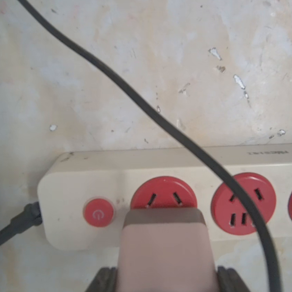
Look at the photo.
Could you tell me whether the red button located at (98, 213) would fit into a gap 3.2 cm wide?

yep

What distance separates the pink plug adapter located at (166, 267) from the camera (cm)?

8.4

how far is the pink plug adapter located at (166, 267) from the red button located at (98, 213) in real life
Give it in cm.

5.1

Depth reading at the red button located at (98, 213) (cm)?

12.1

